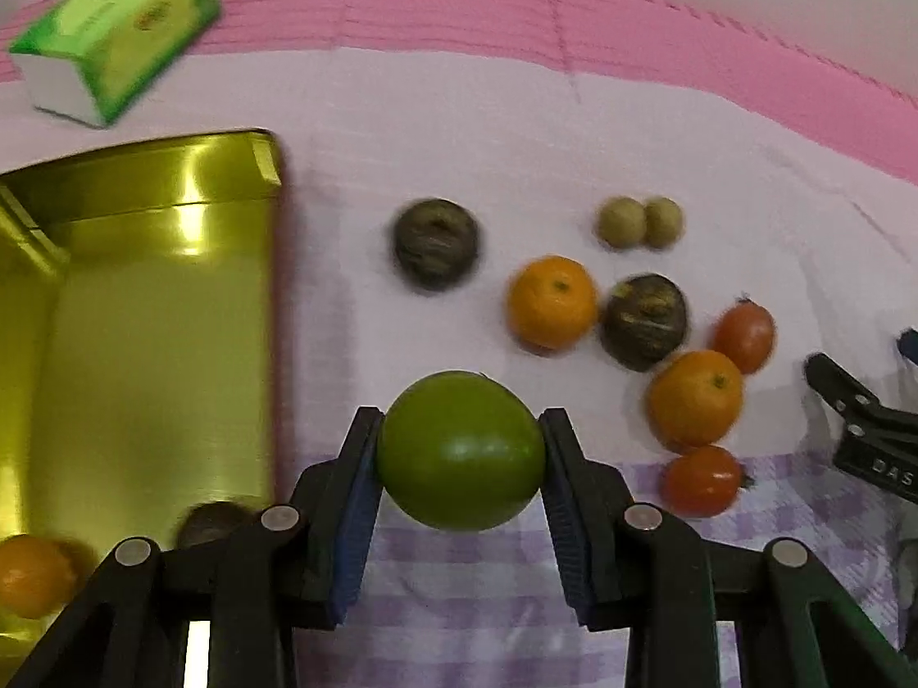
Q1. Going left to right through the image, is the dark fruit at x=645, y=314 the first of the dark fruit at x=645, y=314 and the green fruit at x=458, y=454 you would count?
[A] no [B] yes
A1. A

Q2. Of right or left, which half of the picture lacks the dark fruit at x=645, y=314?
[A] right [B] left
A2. B

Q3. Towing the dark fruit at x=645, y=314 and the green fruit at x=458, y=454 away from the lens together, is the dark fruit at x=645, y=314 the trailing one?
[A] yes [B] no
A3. B

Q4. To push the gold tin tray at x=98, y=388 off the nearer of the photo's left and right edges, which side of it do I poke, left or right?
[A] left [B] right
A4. B

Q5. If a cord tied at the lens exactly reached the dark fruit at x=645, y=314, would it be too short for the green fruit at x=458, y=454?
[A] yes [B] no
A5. B

